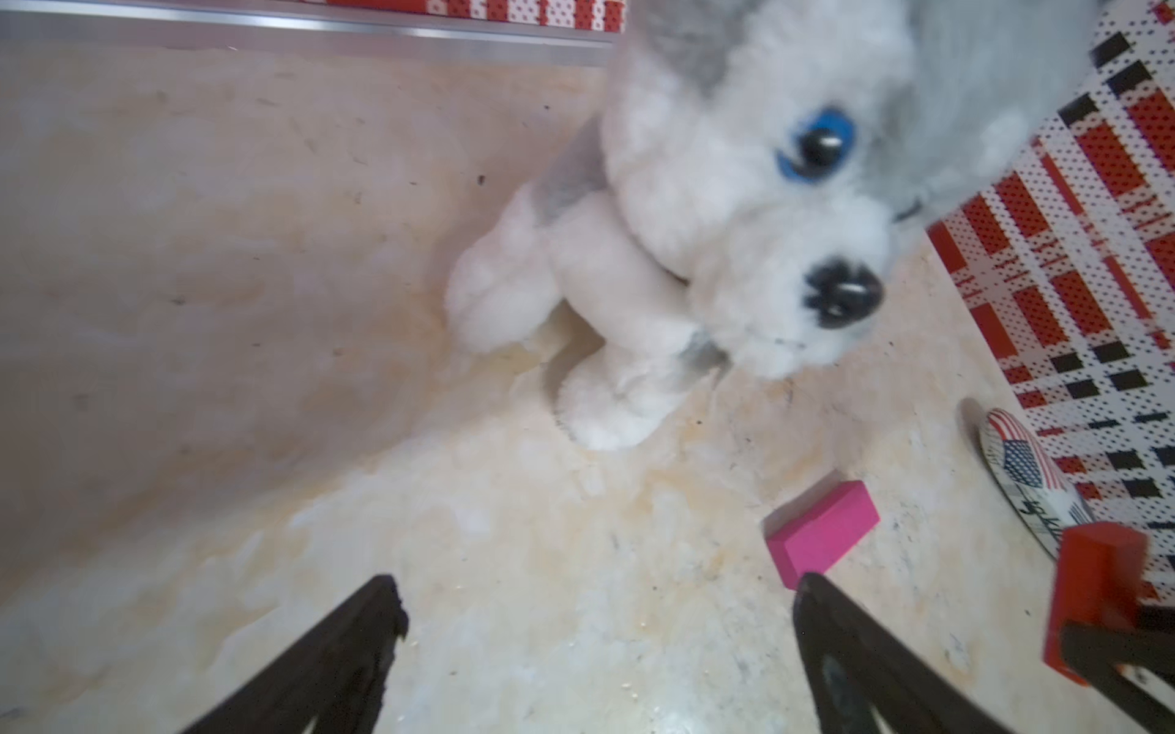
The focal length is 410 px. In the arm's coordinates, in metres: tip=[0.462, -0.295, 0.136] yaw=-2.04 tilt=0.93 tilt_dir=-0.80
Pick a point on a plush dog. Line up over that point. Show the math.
Plush dog: pixel (797, 128)
Where the gripper would land: (493, 569)
Error right in the image: about 0.021 m
Error up in the image: about 0.085 m
Image right, in the arm's axes = (cos(yaw), sin(yaw)) = (cos(-2.04), sin(-2.04)) = (-0.452, -0.892)
Image up, in the arm's axes = (-sin(yaw), cos(yaw)) = (0.892, -0.452)
Move = error right * image right + error up * image up = 0.021 * (-0.452, -0.892) + 0.085 * (0.892, -0.452) = (0.066, -0.057) m
Goal = tip + move = (0.462, -0.295) + (0.066, -0.057) = (0.528, -0.352) m
Distance to move = sqrt(0.066^2 + (-0.057)^2) = 0.087 m
Lined up before moving (within 0.02 m)? 0.087 >= 0.02, so no
